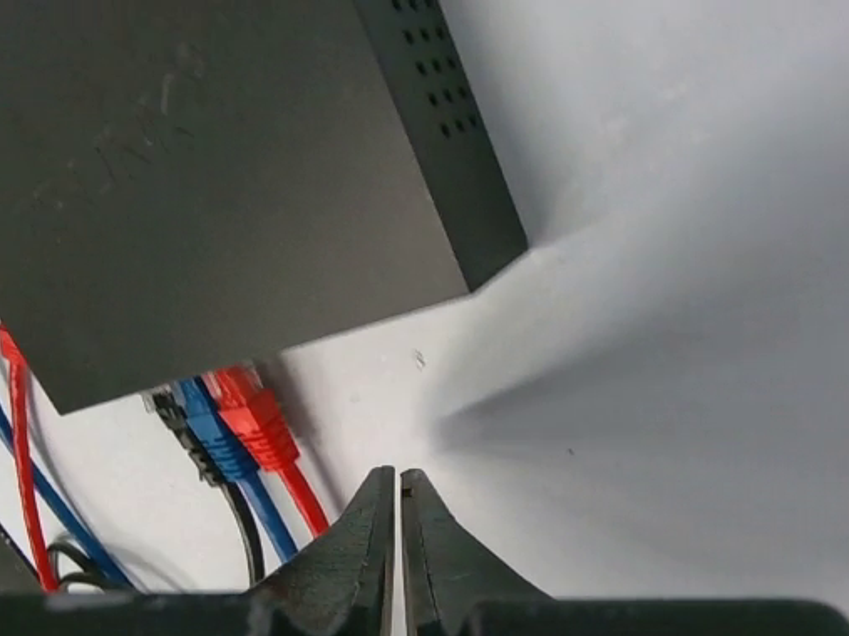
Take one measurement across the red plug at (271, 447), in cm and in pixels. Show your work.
Actual size: about 1.2 cm
Opposite edges: (256, 459), (291, 433)
Size in the image = sqrt((291 - 256)^2 + (459 - 433)^2) = 44 px
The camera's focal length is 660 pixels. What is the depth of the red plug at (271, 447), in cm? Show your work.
Depth = focal length * actual size / size in the image = 660 * 1.2 / 44 = 18.0 cm
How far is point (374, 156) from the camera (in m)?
0.11
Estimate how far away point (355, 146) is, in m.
0.11
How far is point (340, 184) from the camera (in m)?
0.11
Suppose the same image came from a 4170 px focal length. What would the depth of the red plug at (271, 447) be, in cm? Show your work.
Depth = focal length * actual size / size in the image = 4170 * 1.2 / 44 = 113.7 cm
